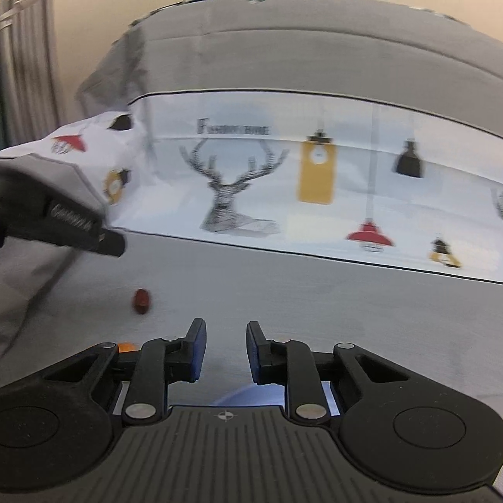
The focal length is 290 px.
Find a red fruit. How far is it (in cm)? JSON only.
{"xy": [142, 303], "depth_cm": 32.5}
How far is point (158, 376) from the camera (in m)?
0.074
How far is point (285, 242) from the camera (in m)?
0.437
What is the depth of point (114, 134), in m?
0.496
